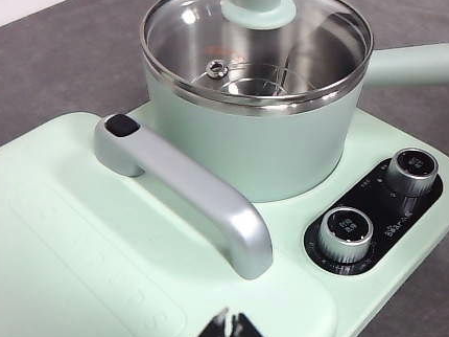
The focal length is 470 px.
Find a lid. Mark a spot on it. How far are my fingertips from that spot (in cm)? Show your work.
Where the fingertips would meet: pixel (233, 330), depth ≈ 12.3 cm
Lid: pixel (240, 47), depth ≈ 32.1 cm
Forward = object depth − fingertip depth = 32.1 − 12.3 = 19.8 cm
Right of the fingertips ≈ 0.7 cm
Down from the fingertips ≈ -14.3 cm
Straight-line distance = √(forward² + right² + down²) = √(19.8² + 0.7² + (-14.3)²) = 24.4 cm
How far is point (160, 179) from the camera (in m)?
0.275
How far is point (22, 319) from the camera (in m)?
0.253
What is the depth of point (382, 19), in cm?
63.0
